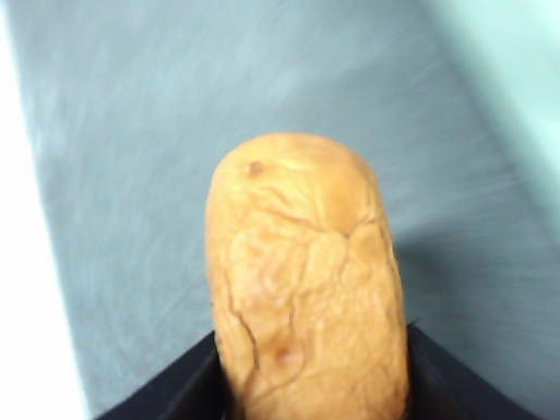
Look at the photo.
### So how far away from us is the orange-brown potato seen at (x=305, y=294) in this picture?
4 inches

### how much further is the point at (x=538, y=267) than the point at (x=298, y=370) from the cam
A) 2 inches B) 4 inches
B

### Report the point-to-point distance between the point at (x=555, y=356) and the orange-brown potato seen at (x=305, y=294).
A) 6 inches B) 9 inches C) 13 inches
A

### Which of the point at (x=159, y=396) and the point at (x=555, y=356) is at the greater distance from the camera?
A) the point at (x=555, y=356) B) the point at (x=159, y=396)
A

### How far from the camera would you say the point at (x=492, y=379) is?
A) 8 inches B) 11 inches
A

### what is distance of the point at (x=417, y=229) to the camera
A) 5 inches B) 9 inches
B

